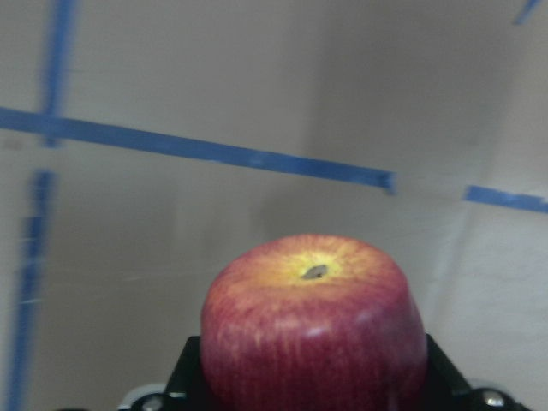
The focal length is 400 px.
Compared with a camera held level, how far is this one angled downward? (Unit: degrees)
73
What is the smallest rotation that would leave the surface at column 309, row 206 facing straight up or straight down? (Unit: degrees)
0
